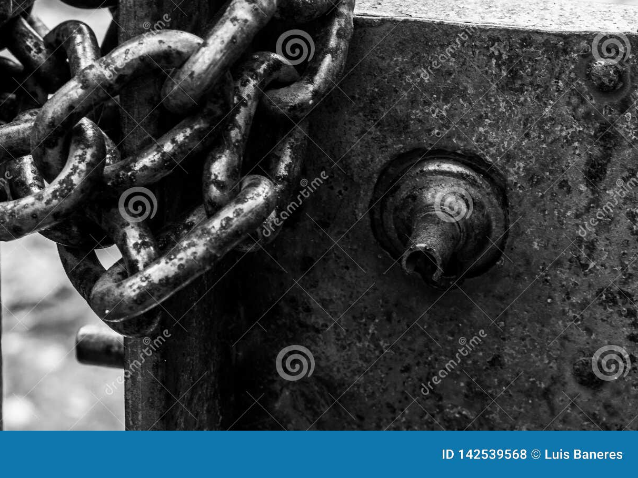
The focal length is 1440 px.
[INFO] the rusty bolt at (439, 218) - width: 4.5 cm
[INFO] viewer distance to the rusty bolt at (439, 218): 45.0 cm
